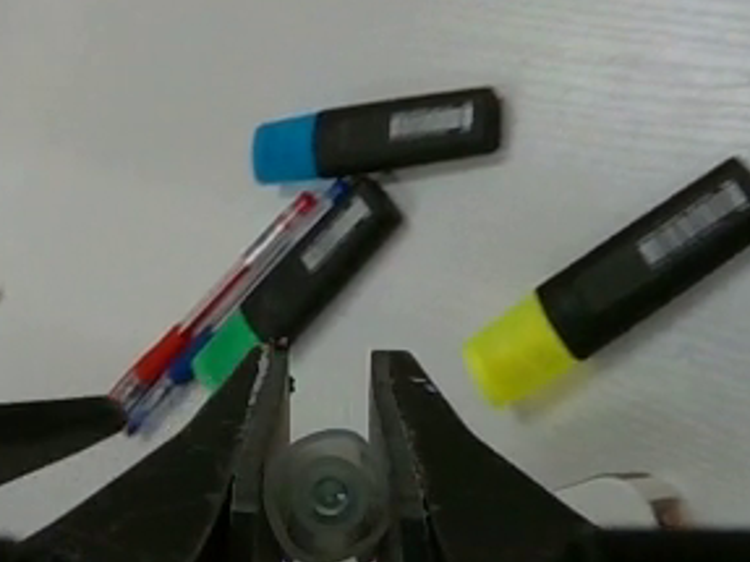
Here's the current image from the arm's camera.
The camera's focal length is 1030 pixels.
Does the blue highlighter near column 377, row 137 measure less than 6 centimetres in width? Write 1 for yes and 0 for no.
1
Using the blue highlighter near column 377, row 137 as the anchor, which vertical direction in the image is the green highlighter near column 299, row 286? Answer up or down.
Down
